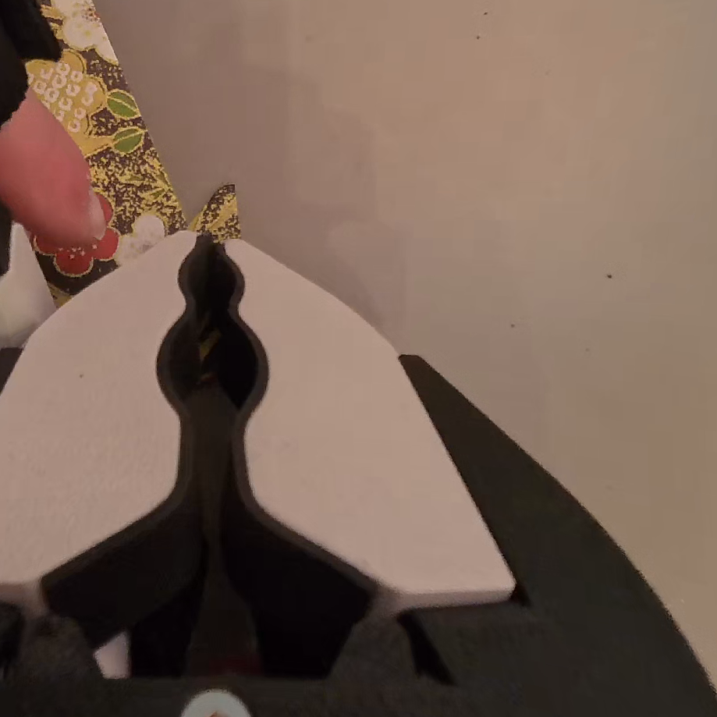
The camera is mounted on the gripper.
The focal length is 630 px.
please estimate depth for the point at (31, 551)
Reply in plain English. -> The range from the camera to the point at (31, 551) is 6.2 cm.
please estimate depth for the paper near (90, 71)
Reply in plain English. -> The range from the camera to the paper near (90, 71) is 13.3 cm.
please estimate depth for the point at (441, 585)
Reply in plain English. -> The range from the camera to the point at (441, 585) is 7.0 cm.
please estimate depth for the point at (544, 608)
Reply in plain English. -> The range from the camera to the point at (544, 608) is 7.1 cm.
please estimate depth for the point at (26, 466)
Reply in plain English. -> The range from the camera to the point at (26, 466) is 7.0 cm.
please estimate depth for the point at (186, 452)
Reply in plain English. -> The range from the camera to the point at (186, 452) is 7.6 cm.
